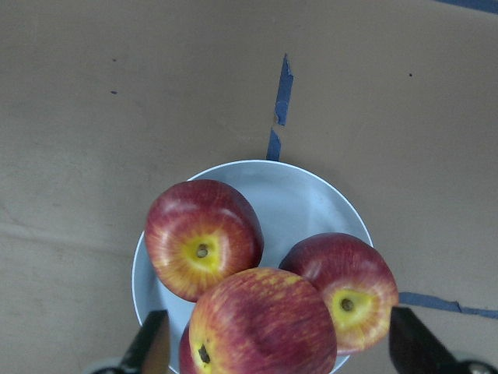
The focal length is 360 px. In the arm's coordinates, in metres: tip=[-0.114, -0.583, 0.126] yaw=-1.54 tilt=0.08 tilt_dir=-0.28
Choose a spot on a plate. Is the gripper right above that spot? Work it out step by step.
Plate: at (296, 206)
Spot straight below the gripper: (276, 312)
Gap right in the picture ≈ 0.026 m
Gap up in the picture ≈ 0.041 m
Picture right, in the arm's axes = (cos(yaw), sin(yaw)) = (cos(-1.54), sin(-1.54)) = (0.031, -1.000)
Picture up, in the arm's axes = (-sin(yaw), cos(yaw)) = (1.000, 0.031)
Move = gap right * picture right + gap up * picture up = 0.026 * (0.031, -1.000) + 0.041 * (1.000, 0.031) = (0.042, -0.025) m
New position = tip + move = (-0.114, -0.583) + (0.042, -0.025) = (-0.072, -0.608) m
Length of the move = sqrt(0.042^2 + (-0.025)^2) = 0.049 m
Lined up (within 0.02 m)? 0.049 >= 0.02, so no
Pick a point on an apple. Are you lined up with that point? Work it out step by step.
Apple: at (203, 229)
Spot straight below the gripper: (276, 312)
Gap right in the picture ≈ -0.038 m
Gap up in the picture ≈ 0.033 m
Picture right, in the arm's axes = (cos(yaw), sin(yaw)) = (cos(-1.54), sin(-1.54)) = (0.031, -1.000)
Picture up, in the arm's axes = (-sin(yaw), cos(yaw)) = (1.000, 0.031)
Move = gap right * picture right + gap up * picture up = -0.038 * (0.031, -1.000) + 0.033 * (1.000, 0.031) = (0.032, 0.039) m
New position = tip + move = (-0.114, -0.583) + (0.032, 0.039) = (-0.082, -0.544) m
Length of the move = sqrt(0.032^2 + 0.039^2) = 0.050 m
Lined up (within 0.02 m)? 0.050 >= 0.02, so no
